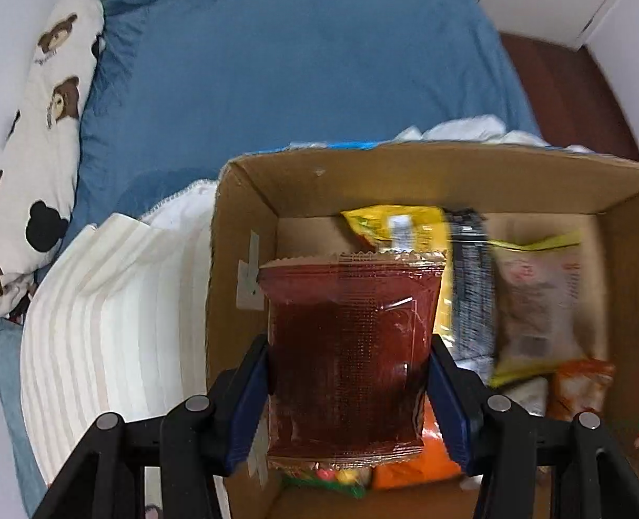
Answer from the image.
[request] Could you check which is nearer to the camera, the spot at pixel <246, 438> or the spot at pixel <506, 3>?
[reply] spot at pixel <246, 438>
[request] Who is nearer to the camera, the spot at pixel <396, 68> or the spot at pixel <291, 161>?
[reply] spot at pixel <291, 161>
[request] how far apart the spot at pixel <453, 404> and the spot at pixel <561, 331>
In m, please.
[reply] 0.172
